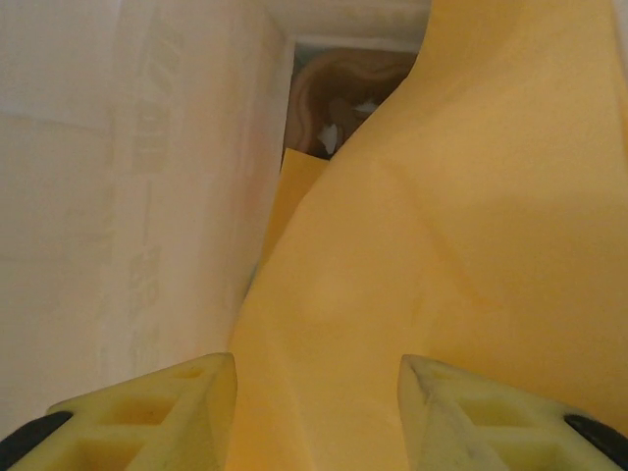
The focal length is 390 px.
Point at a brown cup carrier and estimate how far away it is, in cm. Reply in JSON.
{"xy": [343, 78], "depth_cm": 24.9}
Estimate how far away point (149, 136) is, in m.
0.108
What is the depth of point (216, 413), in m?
0.078
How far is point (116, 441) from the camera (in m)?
0.059
